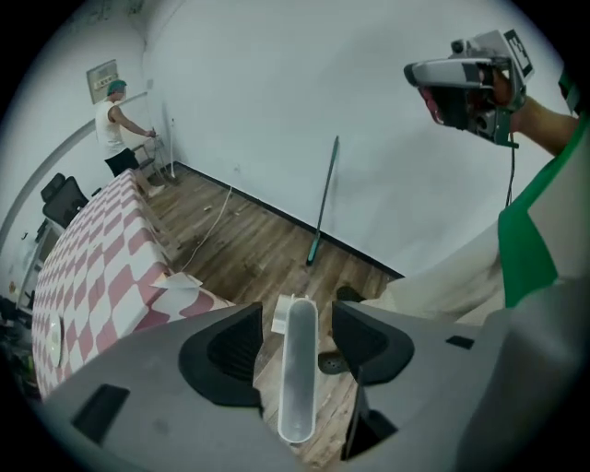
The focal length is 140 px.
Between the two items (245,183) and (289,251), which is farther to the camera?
(245,183)

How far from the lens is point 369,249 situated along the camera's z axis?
95.8 centimetres

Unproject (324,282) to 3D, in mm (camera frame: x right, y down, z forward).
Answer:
(188, 334, 947)

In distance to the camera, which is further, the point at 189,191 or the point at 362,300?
the point at 189,191

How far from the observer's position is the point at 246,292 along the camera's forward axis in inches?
34.01

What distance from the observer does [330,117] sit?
1.760ft

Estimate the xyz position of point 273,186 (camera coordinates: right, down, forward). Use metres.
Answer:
(-0.198, -0.388, 1.068)

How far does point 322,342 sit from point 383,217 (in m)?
0.832

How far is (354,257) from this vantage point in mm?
1079

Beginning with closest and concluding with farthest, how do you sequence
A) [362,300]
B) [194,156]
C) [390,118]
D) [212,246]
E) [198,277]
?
1. [390,118]
2. [362,300]
3. [198,277]
4. [212,246]
5. [194,156]

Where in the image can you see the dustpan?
[297, 387]

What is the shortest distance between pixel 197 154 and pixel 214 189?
1.672ft

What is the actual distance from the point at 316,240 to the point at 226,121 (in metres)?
1.167

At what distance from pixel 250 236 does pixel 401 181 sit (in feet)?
3.603

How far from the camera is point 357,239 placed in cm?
96.0

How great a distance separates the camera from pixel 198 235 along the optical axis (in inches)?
43.25

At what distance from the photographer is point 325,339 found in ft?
2.380

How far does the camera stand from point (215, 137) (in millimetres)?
1013
